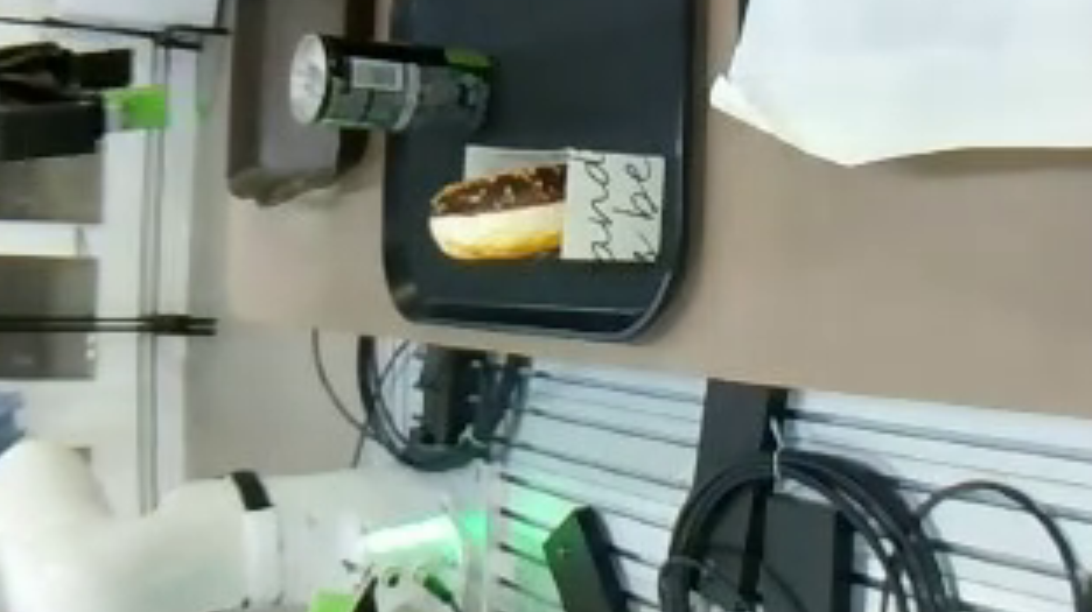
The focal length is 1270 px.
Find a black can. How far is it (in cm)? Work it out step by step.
Pixel: (358, 85)
Edges: (384, 132), (393, 42)
Size in the image = √((393 − 384)² + (132 − 42)²) = 90 px
Real size ≈ 5.3 cm
Distance from the camera = focal length × real size / size in the image = 1270 × 5.3 / 90 = 74.8 cm
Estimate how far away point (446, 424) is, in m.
1.047
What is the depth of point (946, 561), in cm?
66.7
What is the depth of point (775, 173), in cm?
56.0
